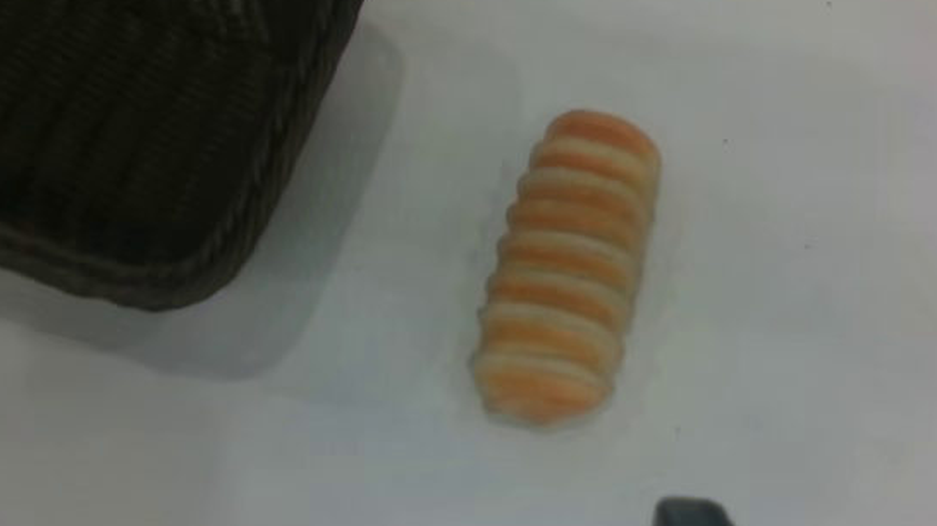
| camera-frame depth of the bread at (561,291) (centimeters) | 44 |
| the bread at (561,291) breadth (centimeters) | 6 |
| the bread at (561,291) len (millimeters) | 143 |
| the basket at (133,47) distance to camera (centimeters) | 54 |
